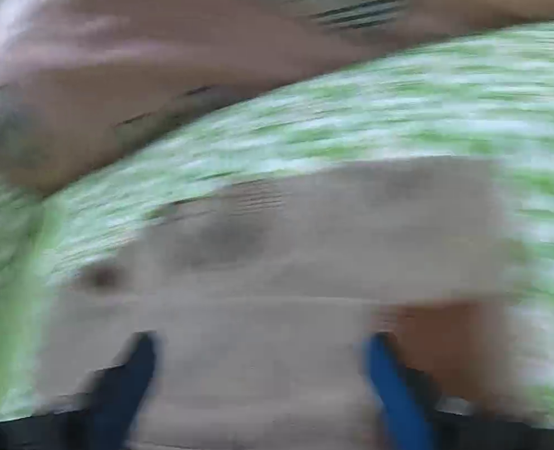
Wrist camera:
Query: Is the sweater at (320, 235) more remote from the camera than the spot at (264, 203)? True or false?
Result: False.
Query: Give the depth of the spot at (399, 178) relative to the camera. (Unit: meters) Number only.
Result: 0.234
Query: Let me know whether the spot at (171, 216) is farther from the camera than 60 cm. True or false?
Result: False.
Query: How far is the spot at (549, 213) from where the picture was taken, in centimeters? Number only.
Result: 17.1
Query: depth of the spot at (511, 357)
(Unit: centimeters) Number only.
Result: 14.1
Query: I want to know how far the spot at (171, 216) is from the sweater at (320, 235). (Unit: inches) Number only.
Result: 6.5
